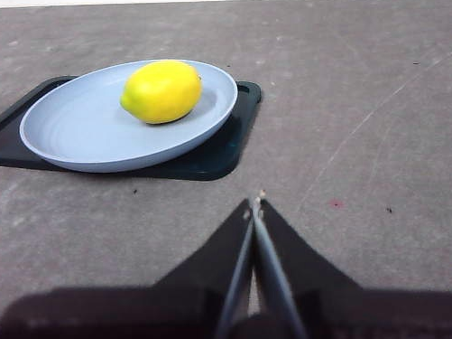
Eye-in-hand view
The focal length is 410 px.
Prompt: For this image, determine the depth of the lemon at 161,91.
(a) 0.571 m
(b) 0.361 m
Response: (b) 0.361 m

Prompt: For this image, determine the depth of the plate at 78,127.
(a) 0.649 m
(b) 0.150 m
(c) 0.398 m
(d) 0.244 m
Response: (c) 0.398 m

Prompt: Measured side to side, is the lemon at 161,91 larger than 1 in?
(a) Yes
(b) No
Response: (a) Yes

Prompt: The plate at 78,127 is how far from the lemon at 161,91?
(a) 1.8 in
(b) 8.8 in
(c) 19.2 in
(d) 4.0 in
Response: (d) 4.0 in

